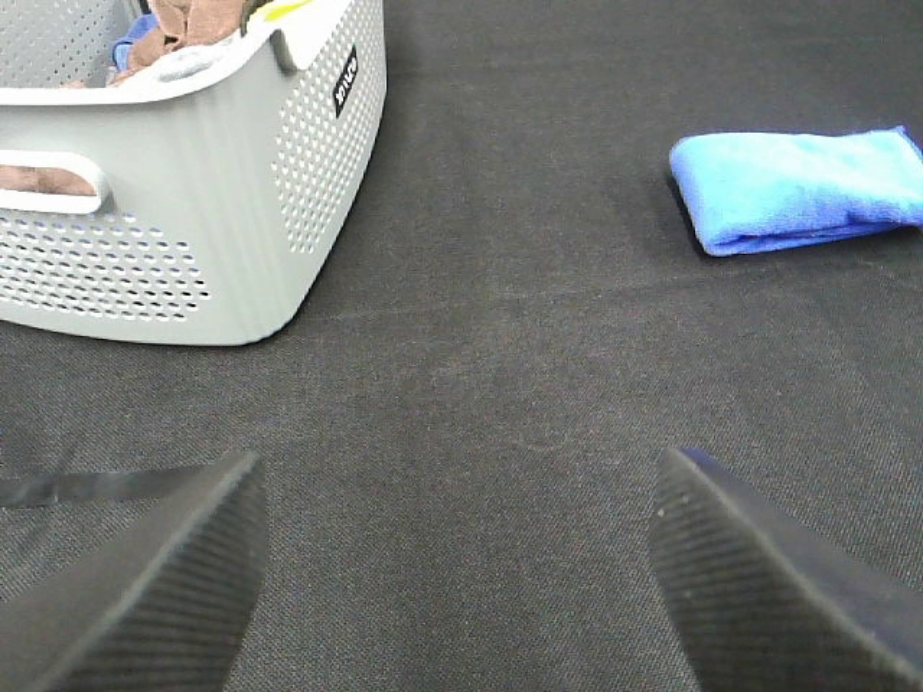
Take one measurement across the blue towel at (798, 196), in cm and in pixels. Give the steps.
Actual size ≈ 8.1 cm
Endpoints: (794, 134), (802, 244)
Apparent size = √((802 - 794)² + (244 - 134)²) = 110 px
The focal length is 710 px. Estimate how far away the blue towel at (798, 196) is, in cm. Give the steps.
Distance = focal length · actual size / apparent size = 710 · 8.1 / 110 = 52.3 cm
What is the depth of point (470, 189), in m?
0.551
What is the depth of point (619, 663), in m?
0.330
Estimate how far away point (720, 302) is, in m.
0.476
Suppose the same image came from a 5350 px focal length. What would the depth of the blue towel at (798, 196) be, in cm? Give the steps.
Distance = focal length · actual size / apparent size = 5350 · 8.1 / 110 = 394.0 cm
